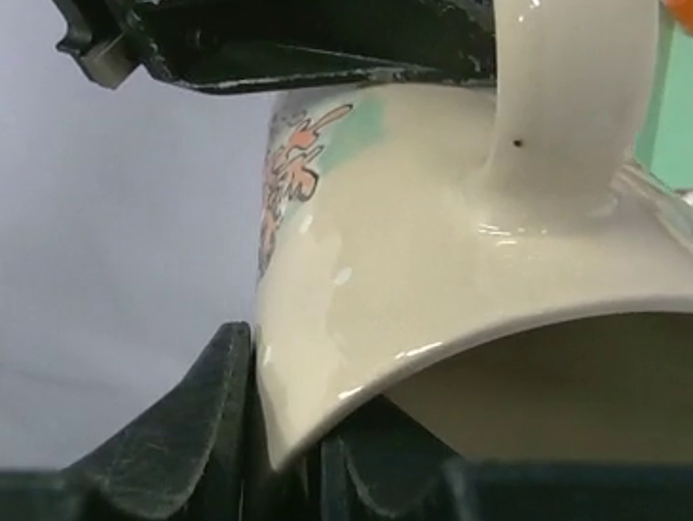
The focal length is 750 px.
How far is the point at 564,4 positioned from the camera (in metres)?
0.08

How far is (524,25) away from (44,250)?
567 millimetres

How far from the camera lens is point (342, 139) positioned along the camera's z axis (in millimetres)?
129

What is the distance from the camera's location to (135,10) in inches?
5.95

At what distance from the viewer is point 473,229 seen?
0.10m

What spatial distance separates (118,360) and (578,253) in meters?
0.63

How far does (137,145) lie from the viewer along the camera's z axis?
0.57 m

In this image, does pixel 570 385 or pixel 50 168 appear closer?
pixel 570 385

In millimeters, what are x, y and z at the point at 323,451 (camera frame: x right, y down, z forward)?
(-3, 23, 90)

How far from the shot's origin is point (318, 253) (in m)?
0.11

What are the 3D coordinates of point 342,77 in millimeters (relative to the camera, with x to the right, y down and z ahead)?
(-1, -36, 148)

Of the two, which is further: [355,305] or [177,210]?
[177,210]

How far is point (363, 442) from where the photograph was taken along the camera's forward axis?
8.8 cm

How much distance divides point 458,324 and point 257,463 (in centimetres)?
3.5

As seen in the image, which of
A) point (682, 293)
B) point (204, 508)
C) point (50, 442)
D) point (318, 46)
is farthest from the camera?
point (50, 442)

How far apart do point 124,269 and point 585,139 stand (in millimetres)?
575

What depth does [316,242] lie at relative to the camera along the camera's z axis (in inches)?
4.44

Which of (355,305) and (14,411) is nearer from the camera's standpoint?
(355,305)

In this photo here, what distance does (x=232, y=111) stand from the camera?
585 mm

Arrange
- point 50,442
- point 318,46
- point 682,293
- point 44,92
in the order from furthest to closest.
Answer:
point 50,442 > point 44,92 > point 318,46 > point 682,293

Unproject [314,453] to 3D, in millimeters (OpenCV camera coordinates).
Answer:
(-4, 24, 94)

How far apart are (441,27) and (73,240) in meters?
0.52
